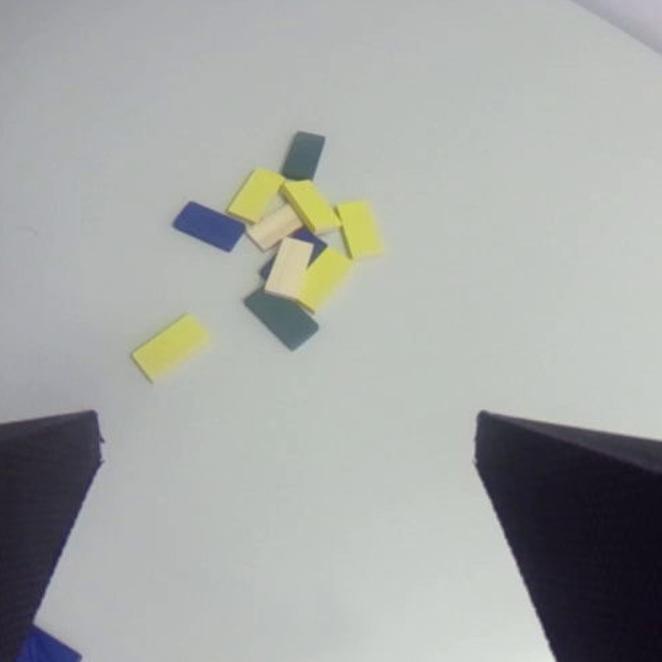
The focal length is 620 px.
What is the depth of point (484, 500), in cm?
30.6
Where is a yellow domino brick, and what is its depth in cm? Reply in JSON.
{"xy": [184, 335], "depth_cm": 34.8}
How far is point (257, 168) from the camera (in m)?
0.414
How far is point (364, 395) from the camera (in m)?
0.337
